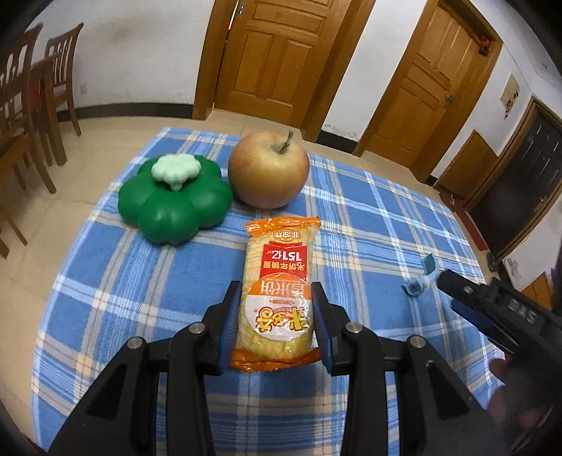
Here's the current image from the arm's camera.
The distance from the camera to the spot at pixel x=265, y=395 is 100 mm.
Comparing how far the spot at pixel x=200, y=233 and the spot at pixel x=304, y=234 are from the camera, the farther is the spot at pixel x=200, y=233.
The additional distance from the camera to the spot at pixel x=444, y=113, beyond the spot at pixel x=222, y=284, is 1320 mm.
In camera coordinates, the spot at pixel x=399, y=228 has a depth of 242 mm.
